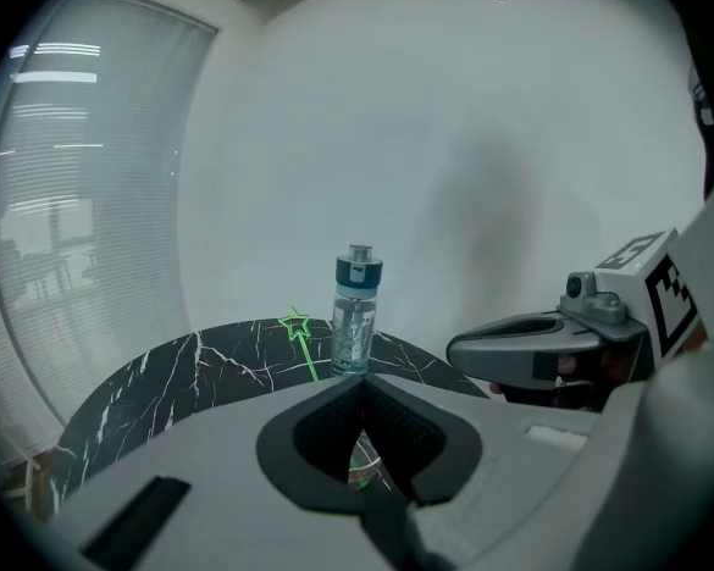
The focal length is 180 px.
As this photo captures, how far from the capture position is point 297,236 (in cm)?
62.4

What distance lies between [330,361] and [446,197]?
1.725ft

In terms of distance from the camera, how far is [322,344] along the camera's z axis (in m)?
0.46

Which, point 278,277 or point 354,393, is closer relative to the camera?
point 354,393

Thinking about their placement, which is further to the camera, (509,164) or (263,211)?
(263,211)

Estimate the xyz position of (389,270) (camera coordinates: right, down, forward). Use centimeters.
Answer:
(10.1, -4.7, 55.7)

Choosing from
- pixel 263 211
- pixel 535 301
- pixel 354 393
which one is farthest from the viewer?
pixel 263 211

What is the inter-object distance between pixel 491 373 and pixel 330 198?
1.986 feet

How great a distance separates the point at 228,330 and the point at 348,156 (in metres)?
0.63

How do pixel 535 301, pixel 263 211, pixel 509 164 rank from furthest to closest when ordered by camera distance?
pixel 263 211 → pixel 535 301 → pixel 509 164

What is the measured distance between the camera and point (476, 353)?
0.347 feet

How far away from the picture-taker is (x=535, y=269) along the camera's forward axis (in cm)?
42.1

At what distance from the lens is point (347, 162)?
521mm

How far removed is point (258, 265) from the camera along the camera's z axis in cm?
69.3

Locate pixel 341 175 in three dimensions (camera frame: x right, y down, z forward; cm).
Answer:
(-5.3, -35.4, 53.6)

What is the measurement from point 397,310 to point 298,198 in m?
0.51

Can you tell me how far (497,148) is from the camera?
367 millimetres

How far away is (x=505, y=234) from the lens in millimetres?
430

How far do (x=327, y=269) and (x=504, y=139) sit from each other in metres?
0.68

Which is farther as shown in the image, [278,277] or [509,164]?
[278,277]

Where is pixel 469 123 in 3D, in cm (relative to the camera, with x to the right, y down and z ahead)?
(31.4, -45.8, 36.6)

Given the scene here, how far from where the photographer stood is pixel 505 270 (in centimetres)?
45.3

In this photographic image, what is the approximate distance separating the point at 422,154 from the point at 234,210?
2.430ft
